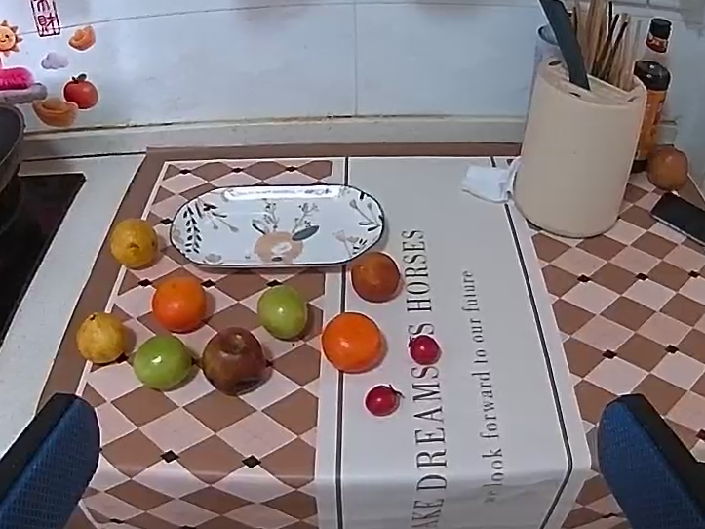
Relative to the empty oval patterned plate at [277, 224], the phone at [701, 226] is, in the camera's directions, 62.0 cm to the right, 0.3 cm down and 3.3 cm back.
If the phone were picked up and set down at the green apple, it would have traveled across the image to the left.
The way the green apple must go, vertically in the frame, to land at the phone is up.
